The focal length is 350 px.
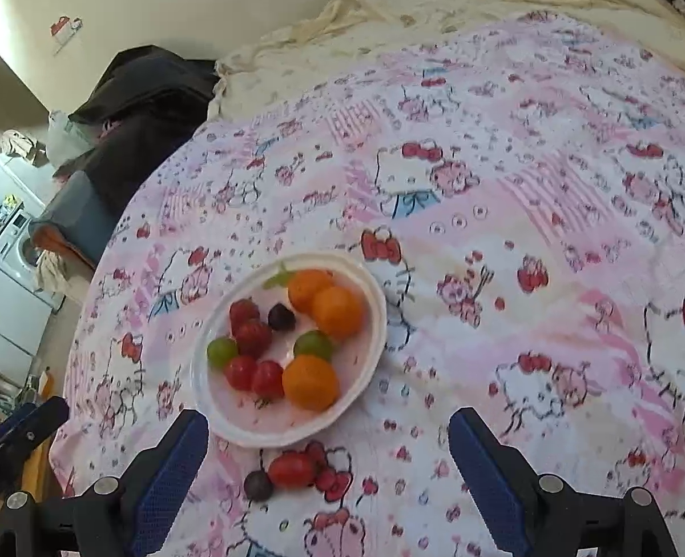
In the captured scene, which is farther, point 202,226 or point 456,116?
point 202,226

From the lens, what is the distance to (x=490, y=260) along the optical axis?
10.72 inches

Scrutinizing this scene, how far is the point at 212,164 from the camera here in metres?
0.656

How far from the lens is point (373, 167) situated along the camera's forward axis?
423 millimetres

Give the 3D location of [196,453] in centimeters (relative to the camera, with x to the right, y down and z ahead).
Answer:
(-4.7, 5.5, 9.6)

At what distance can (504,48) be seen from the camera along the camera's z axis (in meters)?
0.533

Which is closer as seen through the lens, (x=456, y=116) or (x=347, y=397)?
(x=347, y=397)

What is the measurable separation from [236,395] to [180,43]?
1620 mm

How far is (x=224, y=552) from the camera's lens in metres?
0.187

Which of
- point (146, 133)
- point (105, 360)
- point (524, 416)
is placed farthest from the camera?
point (146, 133)

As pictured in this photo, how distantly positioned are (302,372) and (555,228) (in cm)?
23.9

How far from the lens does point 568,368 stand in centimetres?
19.0

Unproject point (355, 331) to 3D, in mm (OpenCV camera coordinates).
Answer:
(11, 44, 292)

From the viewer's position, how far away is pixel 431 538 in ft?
0.515

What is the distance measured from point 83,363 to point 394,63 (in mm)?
816

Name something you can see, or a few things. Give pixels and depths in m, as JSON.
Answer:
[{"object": "white plate", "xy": [240, 431], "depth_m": 0.261}, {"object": "dark grape", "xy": [258, 485], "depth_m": 0.230}, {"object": "red tomato", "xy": [292, 469], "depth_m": 0.225}, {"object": "bedspread", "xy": [571, 259], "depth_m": 0.234}]

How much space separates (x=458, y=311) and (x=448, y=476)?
0.417 ft

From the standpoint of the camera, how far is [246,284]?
1.215ft
